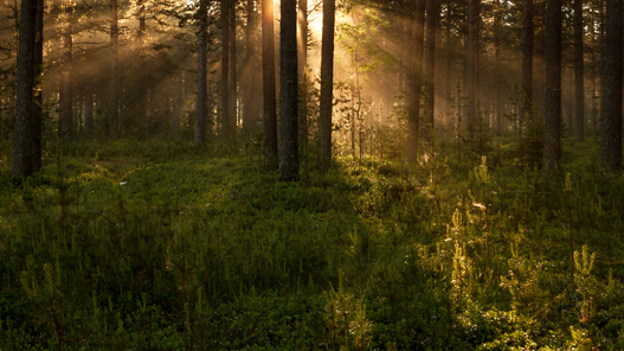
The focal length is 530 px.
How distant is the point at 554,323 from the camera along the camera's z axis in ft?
16.6

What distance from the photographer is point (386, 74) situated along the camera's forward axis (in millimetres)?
43167

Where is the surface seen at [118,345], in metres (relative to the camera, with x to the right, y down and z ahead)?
(-1.51, 1.32, 3.92)

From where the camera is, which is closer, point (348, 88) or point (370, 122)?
point (348, 88)

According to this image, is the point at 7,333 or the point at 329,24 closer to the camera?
the point at 7,333

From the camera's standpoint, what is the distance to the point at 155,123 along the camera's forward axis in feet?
89.6

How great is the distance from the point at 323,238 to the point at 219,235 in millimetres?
1579

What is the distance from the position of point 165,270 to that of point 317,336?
85.5 inches

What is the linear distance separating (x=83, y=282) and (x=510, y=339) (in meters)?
4.25

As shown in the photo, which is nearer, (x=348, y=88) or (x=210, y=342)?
(x=210, y=342)

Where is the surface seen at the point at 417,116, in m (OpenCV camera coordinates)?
(2.95, -1.65, 15.46)

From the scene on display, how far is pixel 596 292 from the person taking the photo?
5.50 m

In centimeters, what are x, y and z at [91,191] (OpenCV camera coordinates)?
(-495, 36, 1136)

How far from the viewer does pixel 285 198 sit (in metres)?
10.8

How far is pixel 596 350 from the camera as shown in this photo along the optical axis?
4275 millimetres

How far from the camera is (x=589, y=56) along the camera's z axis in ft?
134

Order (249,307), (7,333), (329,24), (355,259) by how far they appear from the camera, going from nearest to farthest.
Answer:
(7,333), (249,307), (355,259), (329,24)

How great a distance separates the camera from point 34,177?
1177 centimetres

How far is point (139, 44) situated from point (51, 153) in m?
17.0

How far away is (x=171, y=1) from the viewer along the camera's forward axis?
23.0 meters

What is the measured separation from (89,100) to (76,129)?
20.5 meters

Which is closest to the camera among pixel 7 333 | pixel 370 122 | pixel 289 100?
pixel 7 333

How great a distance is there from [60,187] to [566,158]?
15.0 m
